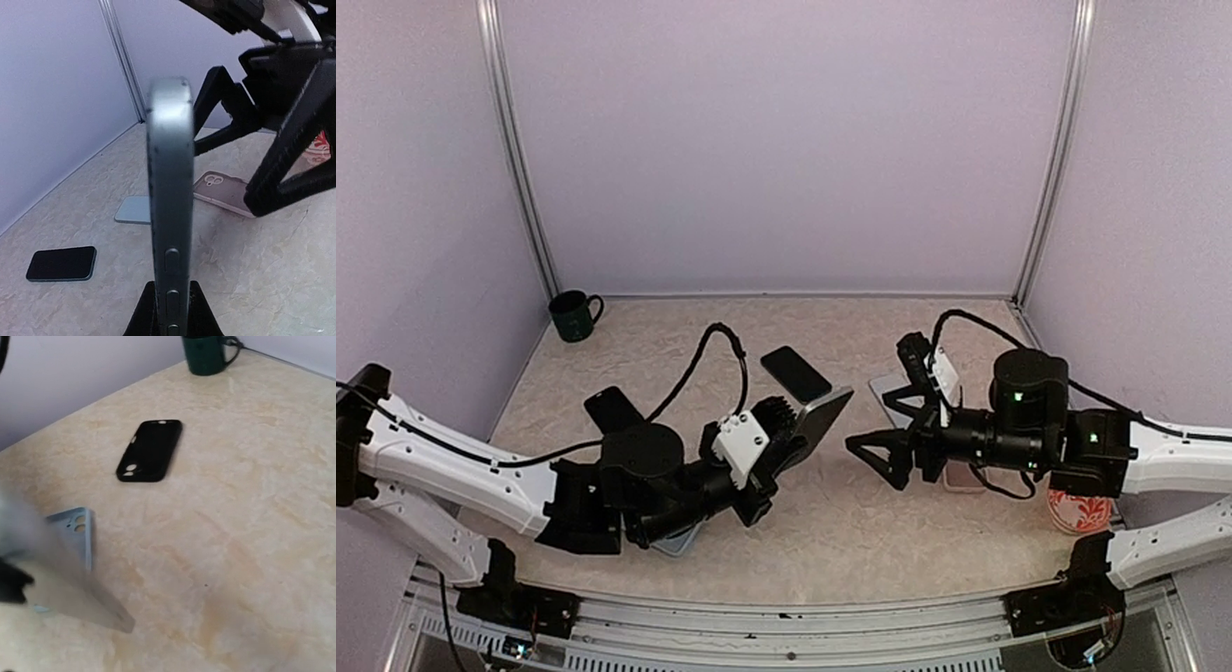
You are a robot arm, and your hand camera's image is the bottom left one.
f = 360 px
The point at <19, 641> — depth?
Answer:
The point at <19, 641> sits about 0.362 m away.
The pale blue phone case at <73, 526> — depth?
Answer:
The pale blue phone case at <73, 526> sits about 0.476 m away.
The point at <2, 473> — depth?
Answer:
The point at <2, 473> sits about 0.612 m away.
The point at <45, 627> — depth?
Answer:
The point at <45, 627> sits about 0.371 m away.
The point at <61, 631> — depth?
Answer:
The point at <61, 631> sits about 0.365 m away.
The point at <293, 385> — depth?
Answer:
The point at <293, 385> sits about 0.639 m away.
